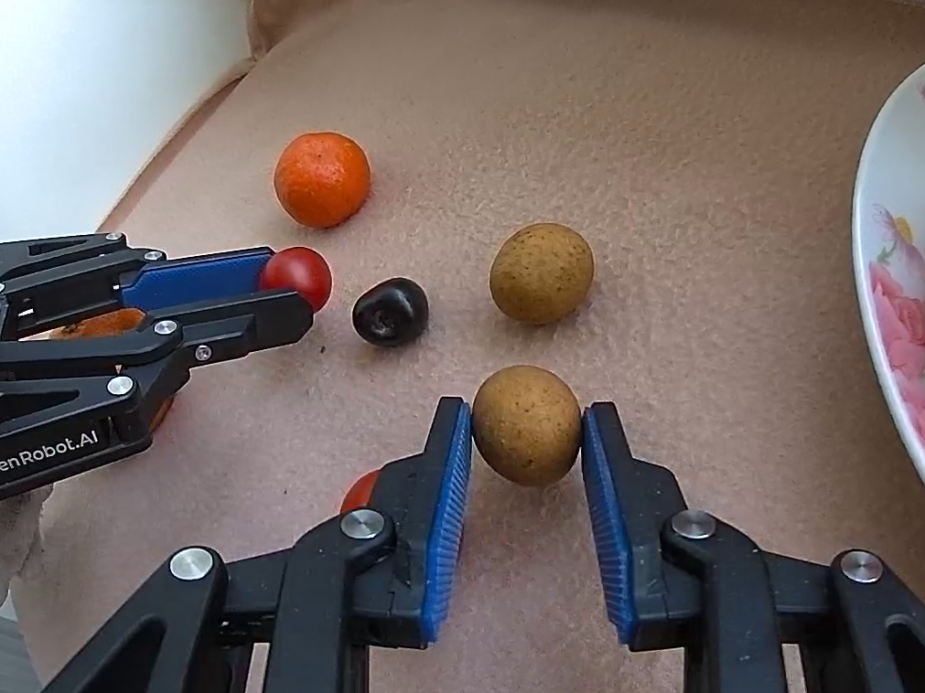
width of the dark cherry @ <390, 314> in scene:
2.4 cm
camera range to the dark cherry @ <390, 314>:
16.9 cm
